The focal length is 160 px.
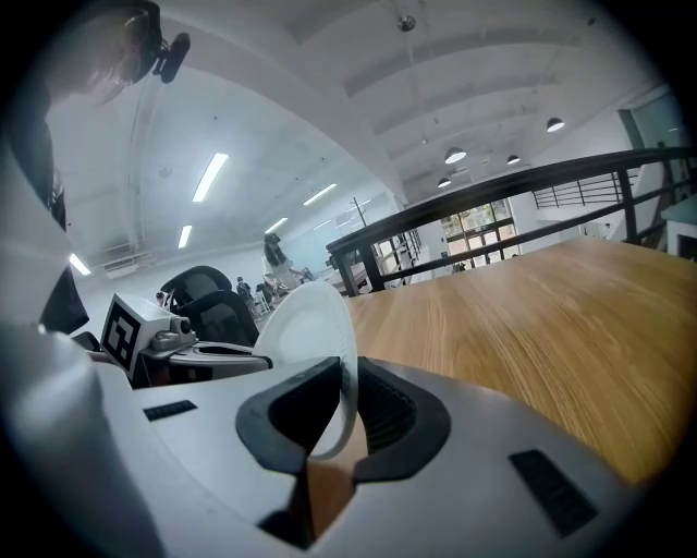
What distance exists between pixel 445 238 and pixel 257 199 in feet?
25.53

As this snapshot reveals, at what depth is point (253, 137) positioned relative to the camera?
7.991ft

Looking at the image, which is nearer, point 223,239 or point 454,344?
point 454,344

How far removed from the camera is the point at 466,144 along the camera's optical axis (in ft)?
12.82

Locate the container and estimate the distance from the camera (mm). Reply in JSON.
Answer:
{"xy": [312, 327], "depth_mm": 168}

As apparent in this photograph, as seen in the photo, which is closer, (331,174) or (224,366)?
(224,366)

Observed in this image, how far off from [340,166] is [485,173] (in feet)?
17.88

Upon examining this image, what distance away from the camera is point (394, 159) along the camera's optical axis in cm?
466.2

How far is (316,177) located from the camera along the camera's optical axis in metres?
4.80

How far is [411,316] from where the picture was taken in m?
0.36

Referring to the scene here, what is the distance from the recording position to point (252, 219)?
18.644 ft

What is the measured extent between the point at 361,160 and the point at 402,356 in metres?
2.75

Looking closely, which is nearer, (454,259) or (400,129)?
(454,259)

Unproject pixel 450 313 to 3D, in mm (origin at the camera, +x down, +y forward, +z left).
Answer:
(74, 303, -216)

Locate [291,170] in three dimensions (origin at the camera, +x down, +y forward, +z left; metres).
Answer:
(-3.020, 4.038, 1.532)

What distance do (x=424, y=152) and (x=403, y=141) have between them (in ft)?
3.70

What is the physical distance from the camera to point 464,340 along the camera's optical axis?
21.5 centimetres

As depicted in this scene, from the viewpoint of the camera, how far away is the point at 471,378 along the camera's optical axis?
15.0 cm
